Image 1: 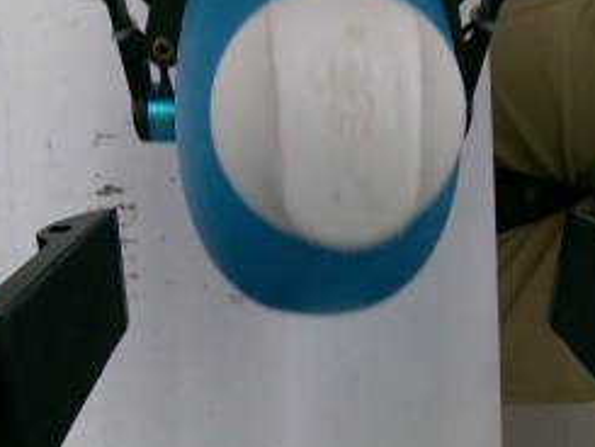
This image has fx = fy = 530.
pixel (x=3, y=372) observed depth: 7 centimetres
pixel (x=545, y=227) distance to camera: 51 centimetres
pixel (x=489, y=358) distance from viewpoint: 33 centimetres
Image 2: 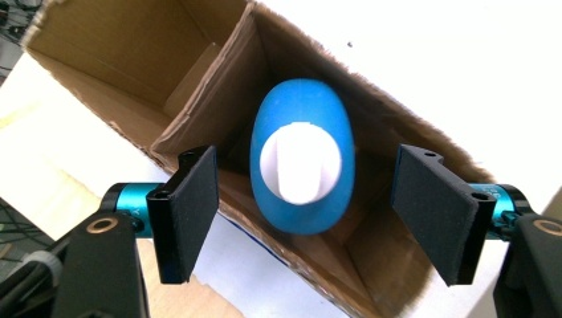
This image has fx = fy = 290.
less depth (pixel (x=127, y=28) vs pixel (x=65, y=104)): Pixel (x=127, y=28)
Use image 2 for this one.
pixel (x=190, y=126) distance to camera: 16 centimetres
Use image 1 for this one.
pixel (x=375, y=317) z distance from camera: 33 centimetres
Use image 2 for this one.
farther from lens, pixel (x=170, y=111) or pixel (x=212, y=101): Pixel (x=170, y=111)
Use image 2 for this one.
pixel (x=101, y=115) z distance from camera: 16 centimetres
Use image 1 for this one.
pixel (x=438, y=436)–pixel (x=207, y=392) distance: 15 centimetres
